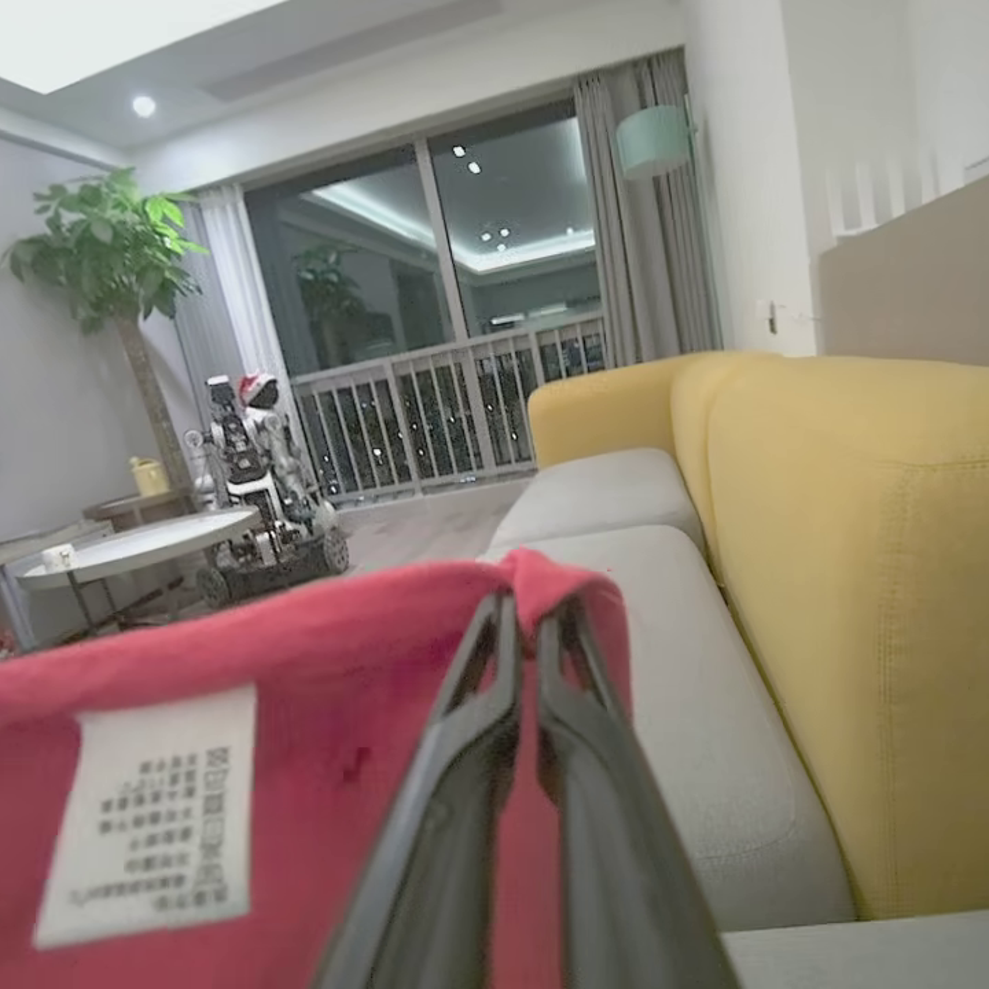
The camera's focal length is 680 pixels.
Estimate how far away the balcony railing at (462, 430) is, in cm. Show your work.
Real span ≈ 80.6 cm
Opposite edges: (443, 344), (473, 478)
Span in pixels = √((473 − 443)² + (478 − 344)²) = 137 px
Distance = focal length × real span / span in pixels = 680 × 80.6 / 137 = 400.1 cm
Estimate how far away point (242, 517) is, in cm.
236.5
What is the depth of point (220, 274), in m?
3.950
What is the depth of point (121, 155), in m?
3.753
